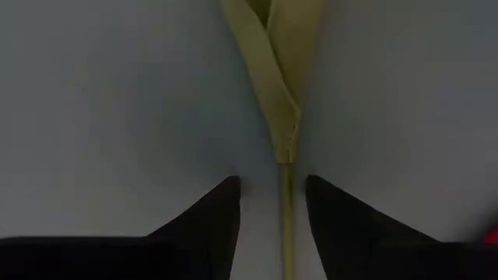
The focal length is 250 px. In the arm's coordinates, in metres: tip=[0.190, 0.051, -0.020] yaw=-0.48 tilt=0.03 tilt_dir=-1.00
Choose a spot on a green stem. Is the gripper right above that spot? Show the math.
Green stem: pixel (287, 227)
Spot straight below the gripper: (275, 183)
Error right in the image: about 0.005 m
Error up in the image: about -0.016 m
Image right, in the arm's axes = (cos(yaw), sin(yaw)) = (cos(-0.48), sin(-0.48)) = (0.887, -0.462)
Image up, in the arm's axes = (-sin(yaw), cos(yaw)) = (0.462, 0.887)
Move = error right * image right + error up * image up = 0.005 * (0.887, -0.462) + (-0.016) * (0.462, 0.887) = (-0.003, -0.017) m
Goal = tip + move = (0.190, 0.051) + (-0.003, -0.017) = (0.187, 0.034) m
Distance to move = sqrt((-0.003)^2 + (-0.017)^2) = 0.017 m
Lined up (within 0.02 m)? 0.017 < 0.02, so yes
